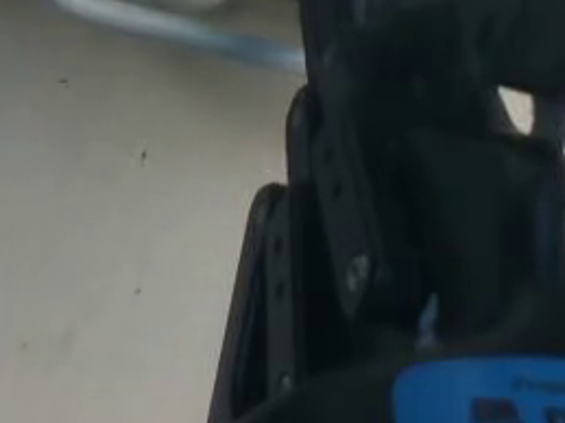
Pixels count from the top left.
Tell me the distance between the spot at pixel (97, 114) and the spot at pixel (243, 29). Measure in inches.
2.9

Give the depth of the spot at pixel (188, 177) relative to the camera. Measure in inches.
22.8

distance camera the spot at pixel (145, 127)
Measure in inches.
22.4

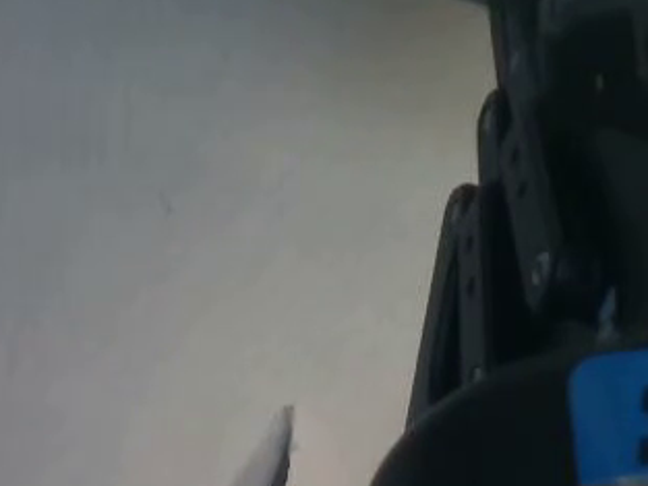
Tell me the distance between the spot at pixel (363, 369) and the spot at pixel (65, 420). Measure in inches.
4.8

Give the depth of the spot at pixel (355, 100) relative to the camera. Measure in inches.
19.3

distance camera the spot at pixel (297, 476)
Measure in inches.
21.1

